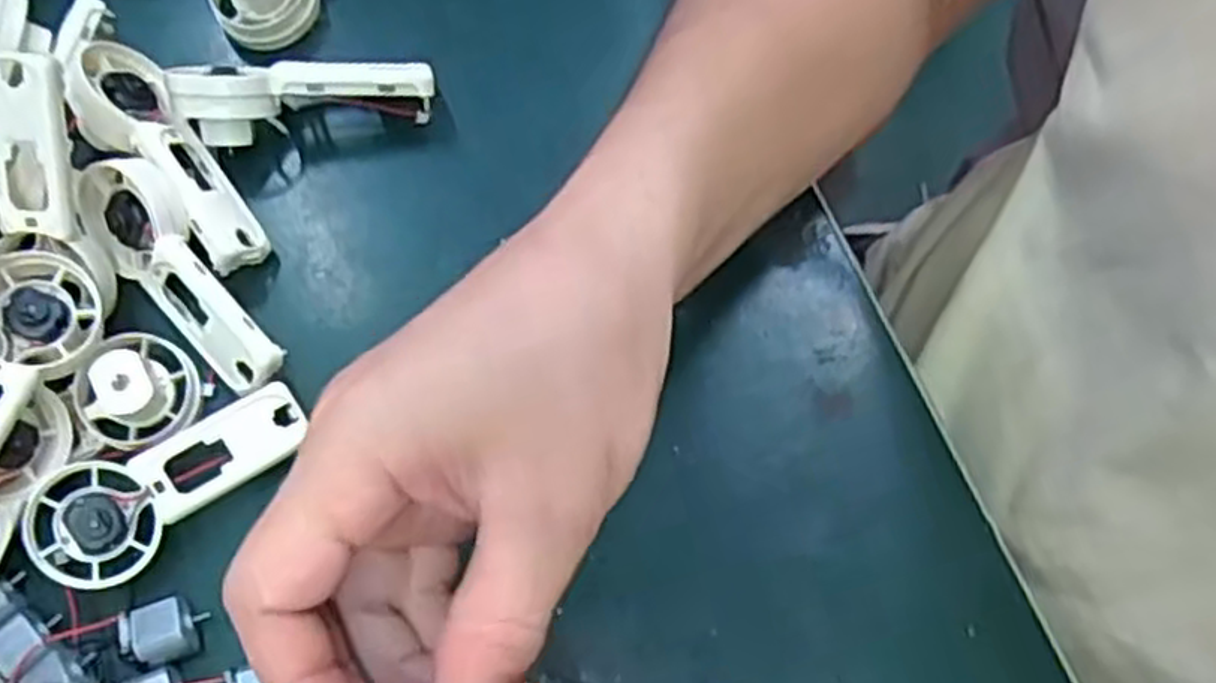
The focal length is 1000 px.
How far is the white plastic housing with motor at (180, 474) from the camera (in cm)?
32.8
